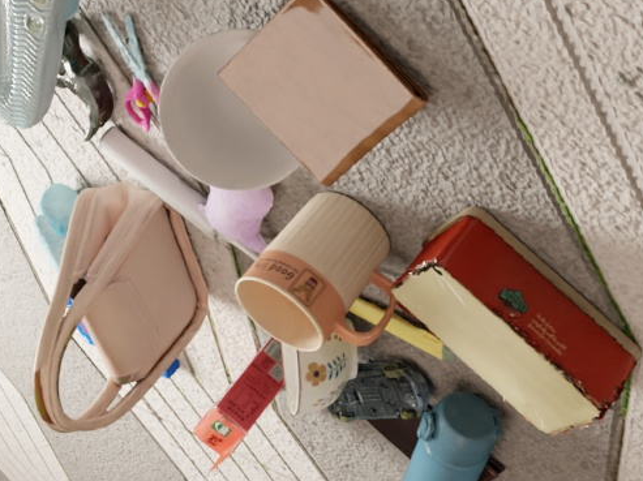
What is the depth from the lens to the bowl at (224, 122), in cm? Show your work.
Edge pixels: (199, 38), (251, 190)
True span across the view ~ 11.9 cm
Span in pixels = sqrt((251 - 199)**2 + (190 - 38)**2) = 161 px
Focal length ~ 1200 px
Depth = focal length * true span / span in pixels = 1200 * 11.9 / 161 = 88.7 cm
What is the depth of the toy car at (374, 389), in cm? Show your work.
Edge pixels: (327, 407), (430, 404)
True span across the view ~ 9.6 cm
Span in pixels = sqrt((430 - 327)**2 + (407 - 404)**2) = 103 px
Depth = focal length * true span / span in pixels = 1200 * 9.6 / 103 = 111.8 cm
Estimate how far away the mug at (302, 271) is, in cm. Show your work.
Edge pixels: (314, 195), (313, 352)
True span across the view ~ 12.6 cm
Span in pixels = sqrt((314 - 313)**2 + (352 - 195)**2) = 157 px
Depth = focal length * true span / span in pixels = 1200 * 12.6 / 157 = 96.3 cm
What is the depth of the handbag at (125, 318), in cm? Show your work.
Edge pixels: (135, 185), (73, 432)
True span across the view ~ 24.8 cm
Span in pixels = sqrt((135 - 73)**2 + (432 - 185)**2) = 255 px
Depth = focal length * true span / span in pixels = 1200 * 24.8 / 255 = 116.7 cm
